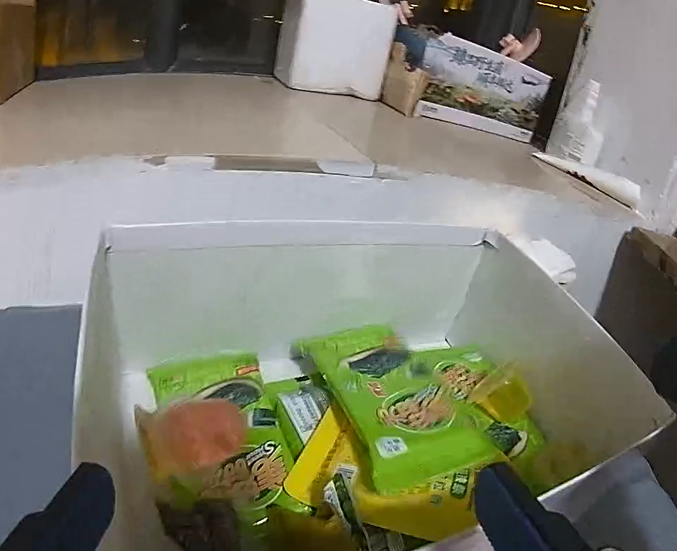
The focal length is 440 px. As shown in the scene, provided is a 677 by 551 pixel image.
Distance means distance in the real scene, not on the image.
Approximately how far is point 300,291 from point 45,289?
8.78 inches

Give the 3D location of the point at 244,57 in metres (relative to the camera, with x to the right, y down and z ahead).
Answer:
(-0.175, -0.442, 0.787)

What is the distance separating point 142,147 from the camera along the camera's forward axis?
324 mm

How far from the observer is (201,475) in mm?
209

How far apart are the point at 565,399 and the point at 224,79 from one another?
0.697 m

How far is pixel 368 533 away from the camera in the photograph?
0.192 meters

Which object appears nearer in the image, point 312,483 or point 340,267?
point 312,483

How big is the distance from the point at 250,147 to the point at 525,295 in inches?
9.96

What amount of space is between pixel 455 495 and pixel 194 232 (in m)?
0.210

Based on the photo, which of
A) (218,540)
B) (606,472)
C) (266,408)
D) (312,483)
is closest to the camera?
(606,472)

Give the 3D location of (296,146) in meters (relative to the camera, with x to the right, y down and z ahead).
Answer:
(-0.036, -0.119, 0.389)

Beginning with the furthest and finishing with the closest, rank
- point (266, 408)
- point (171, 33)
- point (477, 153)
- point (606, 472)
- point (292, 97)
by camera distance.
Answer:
point (171, 33)
point (292, 97)
point (477, 153)
point (266, 408)
point (606, 472)

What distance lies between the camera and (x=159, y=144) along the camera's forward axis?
1.105 ft

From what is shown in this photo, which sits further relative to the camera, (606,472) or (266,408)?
(266,408)

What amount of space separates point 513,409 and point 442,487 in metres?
0.100

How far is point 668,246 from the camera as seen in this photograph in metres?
0.548

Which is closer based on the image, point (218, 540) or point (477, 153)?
point (218, 540)

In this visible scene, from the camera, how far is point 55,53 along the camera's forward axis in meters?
0.622

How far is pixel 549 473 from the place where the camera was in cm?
22.6

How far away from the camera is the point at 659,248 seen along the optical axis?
0.526 metres

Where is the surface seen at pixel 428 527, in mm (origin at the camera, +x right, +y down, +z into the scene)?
(50, 129, 198)

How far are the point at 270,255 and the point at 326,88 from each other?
0.517m

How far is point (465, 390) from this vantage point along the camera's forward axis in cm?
29.3
